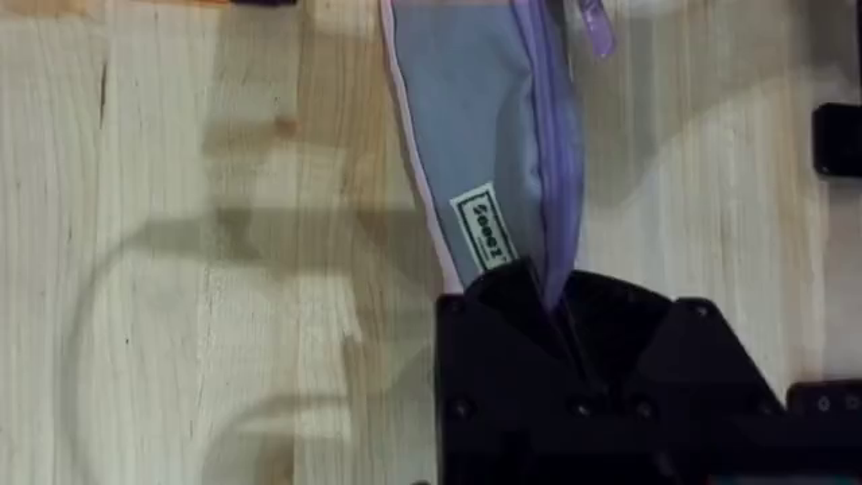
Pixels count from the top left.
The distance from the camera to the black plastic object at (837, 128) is 31.4 centimetres.
